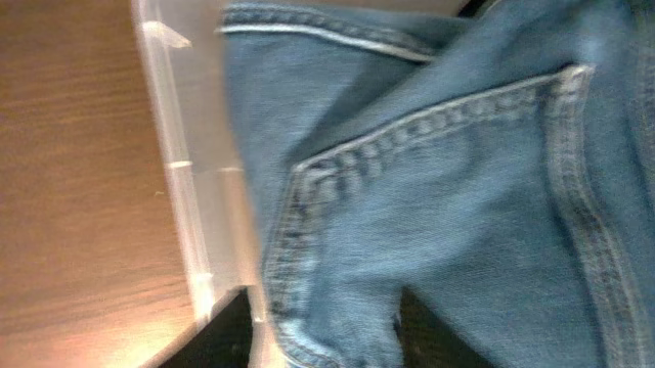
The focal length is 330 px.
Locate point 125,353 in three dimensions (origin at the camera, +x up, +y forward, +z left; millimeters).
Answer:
(-150, 294, 182)

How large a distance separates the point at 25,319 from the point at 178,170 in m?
0.193

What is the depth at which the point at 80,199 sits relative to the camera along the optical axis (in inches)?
10.94

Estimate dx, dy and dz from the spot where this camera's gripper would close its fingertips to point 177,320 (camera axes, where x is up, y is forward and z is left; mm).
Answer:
(-86, 196, 132)

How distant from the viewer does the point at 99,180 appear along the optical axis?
10.88 inches

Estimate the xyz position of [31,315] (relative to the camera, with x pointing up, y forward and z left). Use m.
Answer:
(-0.114, 0.289, 0.261)

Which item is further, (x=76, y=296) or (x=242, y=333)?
(x=76, y=296)

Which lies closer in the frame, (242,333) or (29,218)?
(242,333)

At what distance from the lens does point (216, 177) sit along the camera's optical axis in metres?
0.278

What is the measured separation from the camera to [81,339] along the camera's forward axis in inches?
11.48

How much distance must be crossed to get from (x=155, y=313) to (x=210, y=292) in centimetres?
5.3

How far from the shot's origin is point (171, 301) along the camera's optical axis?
0.289 metres

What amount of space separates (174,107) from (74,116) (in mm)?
83

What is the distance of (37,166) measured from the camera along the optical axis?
0.274 m

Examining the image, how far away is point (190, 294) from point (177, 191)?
0.299 feet

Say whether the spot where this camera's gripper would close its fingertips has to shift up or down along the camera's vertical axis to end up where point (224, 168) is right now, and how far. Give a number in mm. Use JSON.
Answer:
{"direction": "up", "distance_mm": 48}

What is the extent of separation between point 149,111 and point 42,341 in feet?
0.744

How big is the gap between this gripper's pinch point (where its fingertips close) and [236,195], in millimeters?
201

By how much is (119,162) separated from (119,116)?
0.038 m

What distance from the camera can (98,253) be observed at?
28.3 cm

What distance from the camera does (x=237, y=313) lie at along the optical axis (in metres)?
0.075

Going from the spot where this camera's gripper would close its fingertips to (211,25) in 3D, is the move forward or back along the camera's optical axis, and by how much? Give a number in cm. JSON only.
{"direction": "forward", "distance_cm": 16.9}

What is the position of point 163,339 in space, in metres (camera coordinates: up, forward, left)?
(-0.138, 0.293, 0.147)

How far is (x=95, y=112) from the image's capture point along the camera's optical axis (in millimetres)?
270
